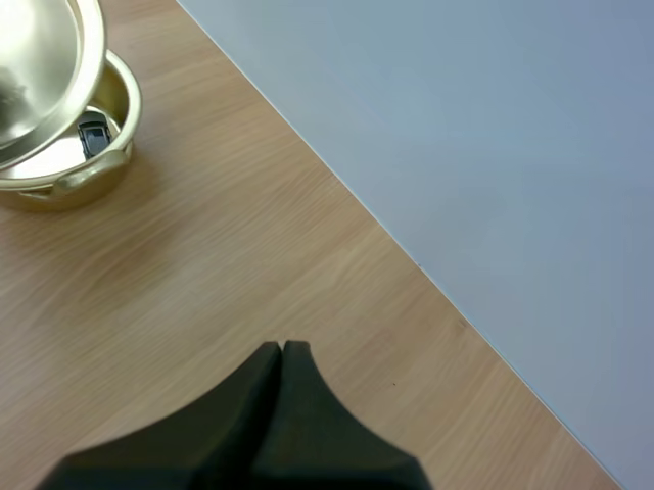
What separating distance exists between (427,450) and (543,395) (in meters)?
0.131

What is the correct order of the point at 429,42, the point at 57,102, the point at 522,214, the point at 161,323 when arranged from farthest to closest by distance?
the point at 161,323, the point at 522,214, the point at 429,42, the point at 57,102

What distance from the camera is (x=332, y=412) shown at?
0.246ft

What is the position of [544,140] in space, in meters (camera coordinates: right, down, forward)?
(0.130, -0.066, 0.239)

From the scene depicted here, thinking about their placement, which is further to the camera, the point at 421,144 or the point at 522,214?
the point at 421,144

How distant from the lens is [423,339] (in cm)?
37.9

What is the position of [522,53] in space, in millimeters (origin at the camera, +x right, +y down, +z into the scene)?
(108, -109, 219)

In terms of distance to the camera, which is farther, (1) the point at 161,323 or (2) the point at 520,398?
(2) the point at 520,398

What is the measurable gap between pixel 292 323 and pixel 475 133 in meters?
0.215

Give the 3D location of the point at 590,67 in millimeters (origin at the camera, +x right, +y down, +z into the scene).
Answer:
(133, -92, 200)

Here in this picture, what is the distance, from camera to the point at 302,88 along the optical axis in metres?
0.390

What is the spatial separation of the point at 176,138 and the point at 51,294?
18.6 centimetres

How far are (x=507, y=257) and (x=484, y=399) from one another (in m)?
0.145

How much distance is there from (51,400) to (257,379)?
28.8 centimetres

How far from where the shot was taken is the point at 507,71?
231mm

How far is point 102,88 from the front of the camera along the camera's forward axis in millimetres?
348

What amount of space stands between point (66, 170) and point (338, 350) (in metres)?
0.257

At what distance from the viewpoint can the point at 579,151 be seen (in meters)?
0.227

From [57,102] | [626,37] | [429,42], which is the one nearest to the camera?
[626,37]

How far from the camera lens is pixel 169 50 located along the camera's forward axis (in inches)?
17.61

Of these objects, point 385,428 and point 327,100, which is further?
point 327,100

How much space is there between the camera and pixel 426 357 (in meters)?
0.372

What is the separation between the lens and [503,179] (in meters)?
0.277
